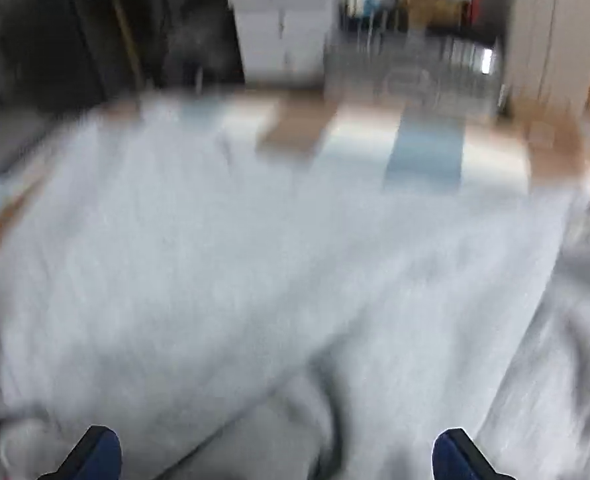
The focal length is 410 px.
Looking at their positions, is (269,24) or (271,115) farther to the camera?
(269,24)

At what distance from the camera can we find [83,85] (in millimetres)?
1561

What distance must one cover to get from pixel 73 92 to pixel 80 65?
0.18m

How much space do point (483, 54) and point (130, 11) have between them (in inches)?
53.46

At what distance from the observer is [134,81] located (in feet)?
5.49

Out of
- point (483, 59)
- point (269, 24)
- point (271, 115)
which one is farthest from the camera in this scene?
point (269, 24)

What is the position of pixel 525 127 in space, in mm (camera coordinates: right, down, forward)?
(660, -350, 1011)

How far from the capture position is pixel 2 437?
152 millimetres

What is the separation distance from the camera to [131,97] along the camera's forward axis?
1.71 meters

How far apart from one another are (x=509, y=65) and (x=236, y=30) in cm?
94.7

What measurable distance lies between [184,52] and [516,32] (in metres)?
1.20

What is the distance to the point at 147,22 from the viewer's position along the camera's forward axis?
152.7 cm

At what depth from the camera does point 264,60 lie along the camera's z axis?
1393 millimetres

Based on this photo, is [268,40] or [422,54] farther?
[268,40]

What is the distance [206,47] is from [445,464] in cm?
162.9

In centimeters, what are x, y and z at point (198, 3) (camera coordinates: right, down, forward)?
(-36.1, -96.9, 140.2)

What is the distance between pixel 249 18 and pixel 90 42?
0.69 m

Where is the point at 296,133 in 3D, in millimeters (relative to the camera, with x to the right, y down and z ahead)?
(2, -109, 406)

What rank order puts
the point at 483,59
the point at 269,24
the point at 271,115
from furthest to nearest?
the point at 269,24, the point at 483,59, the point at 271,115

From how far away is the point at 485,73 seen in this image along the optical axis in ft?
3.11

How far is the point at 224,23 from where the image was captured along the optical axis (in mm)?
1366

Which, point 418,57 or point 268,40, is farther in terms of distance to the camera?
point 268,40

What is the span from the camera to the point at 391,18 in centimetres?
101.5
